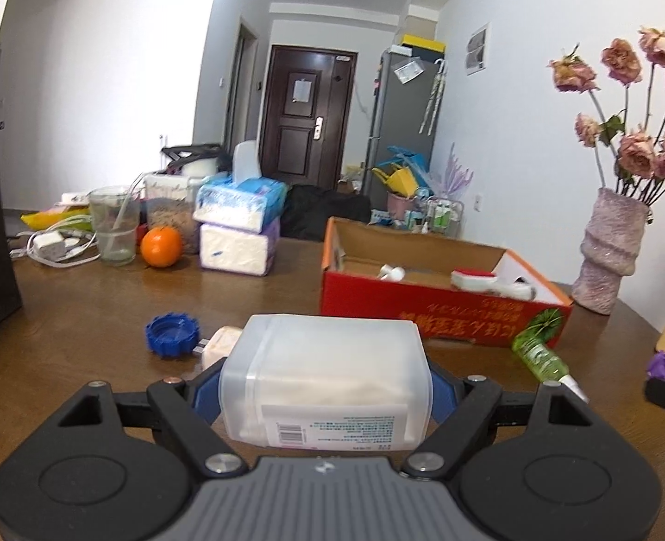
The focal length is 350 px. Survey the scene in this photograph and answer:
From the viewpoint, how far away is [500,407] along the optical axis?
0.089 metres

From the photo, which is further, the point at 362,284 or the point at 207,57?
the point at 207,57

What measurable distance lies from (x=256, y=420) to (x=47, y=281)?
0.451m

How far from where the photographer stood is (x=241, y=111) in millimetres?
3648

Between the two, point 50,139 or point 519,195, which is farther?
point 50,139

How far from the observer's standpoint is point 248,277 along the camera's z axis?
0.475m

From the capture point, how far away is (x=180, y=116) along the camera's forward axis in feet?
7.653

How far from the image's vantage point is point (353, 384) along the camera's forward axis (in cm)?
10.9

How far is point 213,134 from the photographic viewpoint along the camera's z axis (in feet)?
9.447

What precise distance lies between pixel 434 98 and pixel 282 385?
3142 mm

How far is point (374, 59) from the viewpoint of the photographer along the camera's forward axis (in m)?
3.966

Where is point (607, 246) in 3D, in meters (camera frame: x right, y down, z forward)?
(0.518, -0.048, 0.501)

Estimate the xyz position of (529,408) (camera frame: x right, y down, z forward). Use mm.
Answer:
(60, 42, 88)

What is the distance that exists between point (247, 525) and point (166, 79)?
2.955 metres

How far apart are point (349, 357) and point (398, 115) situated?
3.055 m

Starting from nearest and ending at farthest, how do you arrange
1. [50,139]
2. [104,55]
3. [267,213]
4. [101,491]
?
[101,491] → [267,213] → [104,55] → [50,139]

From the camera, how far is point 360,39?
384.9 centimetres

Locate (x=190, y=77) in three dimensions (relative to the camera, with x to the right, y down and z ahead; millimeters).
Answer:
(-1091, -1494, 2217)

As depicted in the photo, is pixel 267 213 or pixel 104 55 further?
pixel 104 55

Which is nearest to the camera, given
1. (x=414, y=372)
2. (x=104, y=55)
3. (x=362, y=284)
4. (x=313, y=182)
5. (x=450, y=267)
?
(x=414, y=372)

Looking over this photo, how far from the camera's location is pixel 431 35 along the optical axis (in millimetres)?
2944

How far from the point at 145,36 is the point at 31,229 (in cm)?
256.8

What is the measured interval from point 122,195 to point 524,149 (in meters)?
1.560
